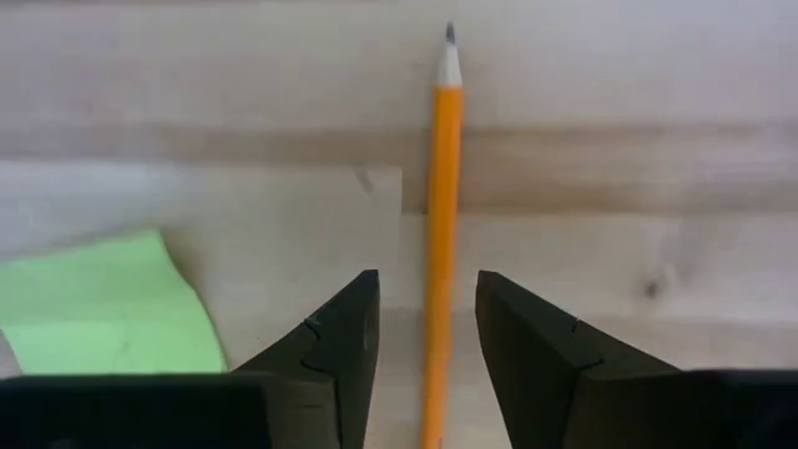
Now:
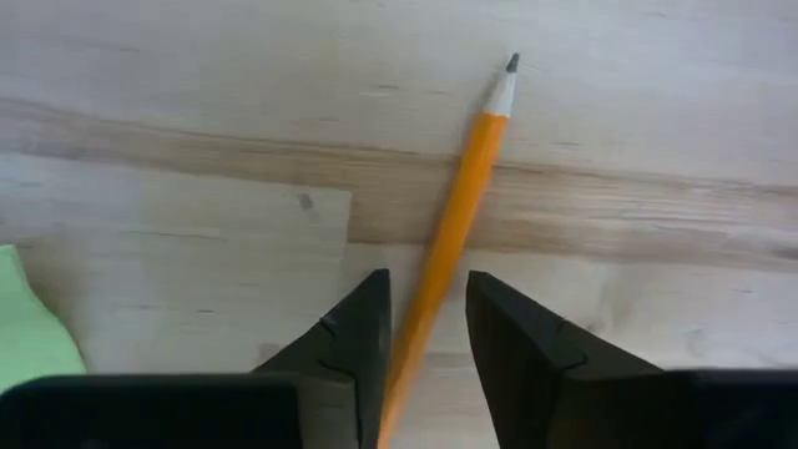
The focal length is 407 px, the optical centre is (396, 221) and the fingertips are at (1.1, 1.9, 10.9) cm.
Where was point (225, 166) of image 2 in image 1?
[300, 157]
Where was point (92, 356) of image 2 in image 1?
[217, 315]
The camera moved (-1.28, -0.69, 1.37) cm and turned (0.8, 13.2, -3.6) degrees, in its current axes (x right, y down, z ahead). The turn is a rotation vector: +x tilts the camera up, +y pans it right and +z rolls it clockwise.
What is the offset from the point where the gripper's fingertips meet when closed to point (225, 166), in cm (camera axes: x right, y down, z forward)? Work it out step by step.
In image 1: (300, 157)
Lens distortion: small
Corrected for the turn = (300, 157) rotated by (-0.8, -13.2, 3.6) degrees = (198, 148)
Parallax in x = 198 - 225 = -27 px
Pixels from centre = 198 - 396 = -198 px
Depth = (focal length * move right - pixels from centre * move ahead) / parallax = (407 * (-1.28) - (-198) * 1.37) / (-27) = (-520.96 - (-271.26)) / (-27) = -249.7 / (-27) = 9.2 cm
Right of the camera = (x - centre x) * depth / focal length = (225 - 396) * 9.2 / 407 = -3.9 cm
Down from the camera = (y - centre y) * depth / focal length = (166 - 221) * 9.2 / 407 = -1.2 cm
Offset = (right, down, depth) - fingertips = (-3.9, -1.2, 9.2) - (1.1, 1.9, 10.9) = (-5.0, -3.1, -1.7) cm
Between the fingers? no
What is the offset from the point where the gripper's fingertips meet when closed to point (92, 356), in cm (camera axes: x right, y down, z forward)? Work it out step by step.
In image 1: (217, 315)
Lens distortion: small
Corrected for the turn = (217, 315) rotated by (-0.8, -13.2, 3.6) degrees = (82, 319)
Parallax in y = 319 - 356 = -37 px
Pixels from centre = 319 - 221 = 98 px
Depth = (focal length * move down - pixels from centre * move ahead) / parallax = (407 * (-0.69) - 98 * 1.37) / (-37) = (-280.83 - 134.26) / (-37) = -415.09 / (-37) = 11.2 cm
Right of the camera ~ -8.5 cm
Down from the camera ~ 3.8 cm
Offset = (right, down, depth) - fingertips = (-8.5, 3.8, 11.2) - (1.1, 1.9, 10.9) = (-9.6, 1.9, 0.3) cm
Between the fingers? no
